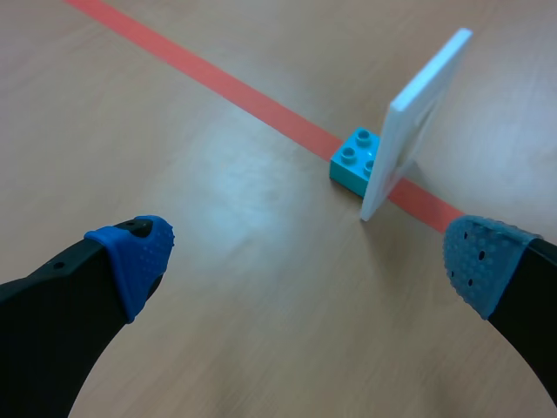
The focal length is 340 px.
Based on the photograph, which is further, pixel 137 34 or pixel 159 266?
pixel 137 34

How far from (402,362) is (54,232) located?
8.33 inches

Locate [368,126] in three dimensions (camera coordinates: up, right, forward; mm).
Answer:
(60, 58, 229)

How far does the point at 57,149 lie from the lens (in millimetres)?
228

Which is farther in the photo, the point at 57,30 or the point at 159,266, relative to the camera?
the point at 57,30

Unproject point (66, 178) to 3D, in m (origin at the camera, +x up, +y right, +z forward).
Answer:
(0.024, -0.139, 0.219)

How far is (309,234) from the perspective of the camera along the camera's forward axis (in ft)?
0.658

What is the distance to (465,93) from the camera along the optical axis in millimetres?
239

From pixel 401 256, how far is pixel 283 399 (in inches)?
3.89

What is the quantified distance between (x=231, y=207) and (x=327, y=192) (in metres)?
0.060

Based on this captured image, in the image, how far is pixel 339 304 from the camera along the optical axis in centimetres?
18.5

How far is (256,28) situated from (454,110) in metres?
0.162

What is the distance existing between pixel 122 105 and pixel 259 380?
20.3 cm

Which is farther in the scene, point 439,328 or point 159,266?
point 439,328

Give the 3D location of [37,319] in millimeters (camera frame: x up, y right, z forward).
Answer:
(-20, -47, 65)

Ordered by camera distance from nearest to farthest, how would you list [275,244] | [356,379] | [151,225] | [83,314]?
[83,314] < [151,225] < [356,379] < [275,244]

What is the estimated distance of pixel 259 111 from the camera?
0.237 metres

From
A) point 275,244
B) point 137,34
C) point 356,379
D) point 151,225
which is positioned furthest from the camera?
point 137,34

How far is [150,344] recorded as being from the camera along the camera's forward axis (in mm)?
179

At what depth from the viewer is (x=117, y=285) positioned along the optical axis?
0.088 meters

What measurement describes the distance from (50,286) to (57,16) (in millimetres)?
309

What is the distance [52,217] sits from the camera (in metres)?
0.209

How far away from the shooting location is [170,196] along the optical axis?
21.2 centimetres
